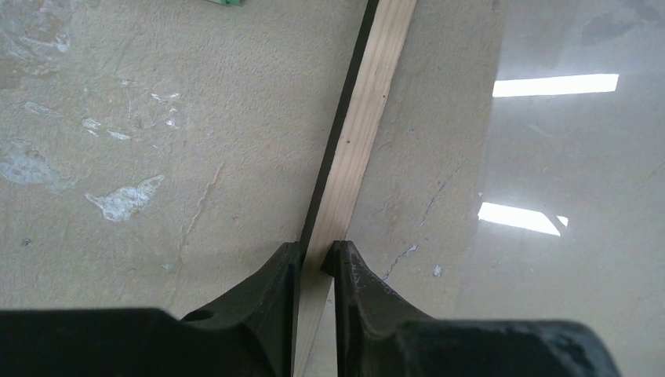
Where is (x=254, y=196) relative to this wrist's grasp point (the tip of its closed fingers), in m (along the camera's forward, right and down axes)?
(0.006, -0.030, -0.023)

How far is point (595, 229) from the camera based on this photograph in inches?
7.92

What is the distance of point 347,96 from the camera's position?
0.458 feet

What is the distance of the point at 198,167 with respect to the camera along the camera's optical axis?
146mm

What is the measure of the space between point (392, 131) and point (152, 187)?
0.363 feet

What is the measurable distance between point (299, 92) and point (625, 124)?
18.5 centimetres

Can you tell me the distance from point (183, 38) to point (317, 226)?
0.093m

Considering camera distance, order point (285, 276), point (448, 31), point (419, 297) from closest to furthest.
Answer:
point (285, 276)
point (448, 31)
point (419, 297)

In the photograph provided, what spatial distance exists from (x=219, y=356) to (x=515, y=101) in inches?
7.16

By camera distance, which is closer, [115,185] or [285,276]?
[285,276]

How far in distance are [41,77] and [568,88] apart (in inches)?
9.46

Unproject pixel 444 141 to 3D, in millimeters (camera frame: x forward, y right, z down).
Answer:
(168, 53, -25)

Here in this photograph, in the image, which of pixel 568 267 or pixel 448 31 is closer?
pixel 448 31

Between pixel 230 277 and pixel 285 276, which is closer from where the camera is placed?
pixel 285 276

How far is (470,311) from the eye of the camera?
194mm

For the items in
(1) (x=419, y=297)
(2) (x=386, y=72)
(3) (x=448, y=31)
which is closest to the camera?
(2) (x=386, y=72)

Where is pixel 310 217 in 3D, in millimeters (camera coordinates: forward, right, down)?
(149, -12, 11)

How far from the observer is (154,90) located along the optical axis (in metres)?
0.136

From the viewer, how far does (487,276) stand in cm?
19.1

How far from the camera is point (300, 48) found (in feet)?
0.474

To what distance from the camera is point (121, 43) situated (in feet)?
0.428

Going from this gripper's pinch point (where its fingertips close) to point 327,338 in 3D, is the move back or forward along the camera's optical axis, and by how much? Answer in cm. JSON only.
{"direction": "back", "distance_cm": 10.6}

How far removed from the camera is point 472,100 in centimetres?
16.6

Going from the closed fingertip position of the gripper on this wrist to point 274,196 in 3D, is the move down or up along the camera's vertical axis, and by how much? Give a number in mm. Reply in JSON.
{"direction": "up", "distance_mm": 23}

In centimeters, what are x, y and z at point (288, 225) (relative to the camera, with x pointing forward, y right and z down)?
(16.1, -2.3, 1.6)

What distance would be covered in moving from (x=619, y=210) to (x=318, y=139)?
18.9cm

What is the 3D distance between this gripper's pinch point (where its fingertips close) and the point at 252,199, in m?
0.038
